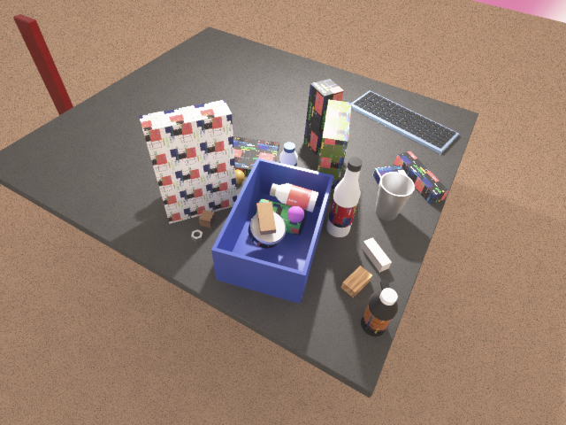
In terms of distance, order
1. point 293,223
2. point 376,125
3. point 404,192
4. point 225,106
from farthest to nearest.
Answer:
1. point 376,125
2. point 404,192
3. point 293,223
4. point 225,106

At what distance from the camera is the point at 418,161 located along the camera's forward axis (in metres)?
1.11

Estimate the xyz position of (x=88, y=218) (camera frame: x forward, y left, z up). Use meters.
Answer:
(0.964, 0.496, -0.015)

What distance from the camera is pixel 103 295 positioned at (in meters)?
1.70

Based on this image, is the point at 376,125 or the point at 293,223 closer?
the point at 293,223

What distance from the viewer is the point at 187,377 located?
4.882 feet

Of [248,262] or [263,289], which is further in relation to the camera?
[263,289]

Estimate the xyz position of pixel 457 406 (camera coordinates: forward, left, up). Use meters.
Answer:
(1.468, -0.679, -0.755)

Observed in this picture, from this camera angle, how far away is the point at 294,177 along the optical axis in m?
0.97

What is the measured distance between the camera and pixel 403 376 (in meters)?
1.53

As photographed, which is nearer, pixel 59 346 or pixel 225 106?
pixel 225 106

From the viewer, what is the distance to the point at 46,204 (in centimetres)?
98.7

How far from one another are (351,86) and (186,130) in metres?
0.86

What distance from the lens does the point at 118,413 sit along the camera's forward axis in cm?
139.4

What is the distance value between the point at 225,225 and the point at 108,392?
105.3 cm

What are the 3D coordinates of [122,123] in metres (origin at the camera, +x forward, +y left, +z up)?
(1.220, 0.519, 0.287)

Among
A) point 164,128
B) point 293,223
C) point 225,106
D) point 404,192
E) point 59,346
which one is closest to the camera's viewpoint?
point 164,128

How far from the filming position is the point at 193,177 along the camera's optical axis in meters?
0.88

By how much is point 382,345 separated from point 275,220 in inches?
14.00

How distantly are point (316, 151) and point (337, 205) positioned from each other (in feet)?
1.06

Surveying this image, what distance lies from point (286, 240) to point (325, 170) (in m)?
0.20

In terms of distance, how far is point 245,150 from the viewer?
1.13 meters

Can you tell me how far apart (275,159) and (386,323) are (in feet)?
1.87
